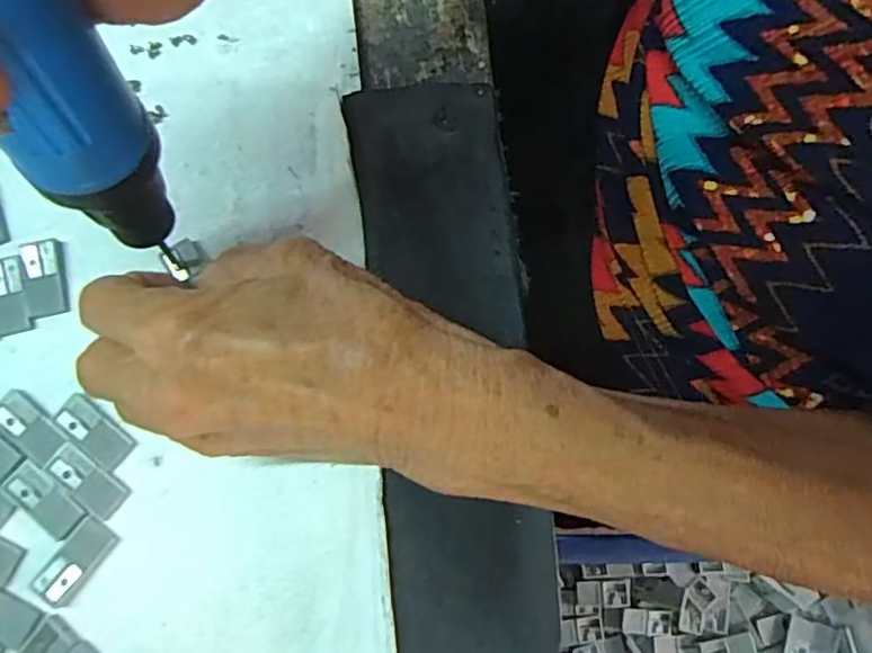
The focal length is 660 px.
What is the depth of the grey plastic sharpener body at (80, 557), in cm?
21.8
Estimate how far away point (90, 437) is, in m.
0.22
